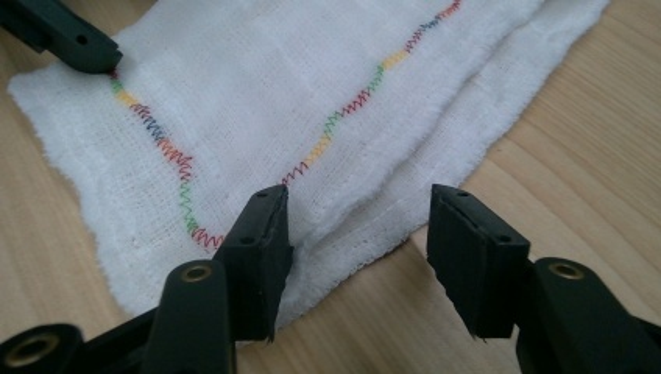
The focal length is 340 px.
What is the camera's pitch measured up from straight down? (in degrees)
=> Around 24°
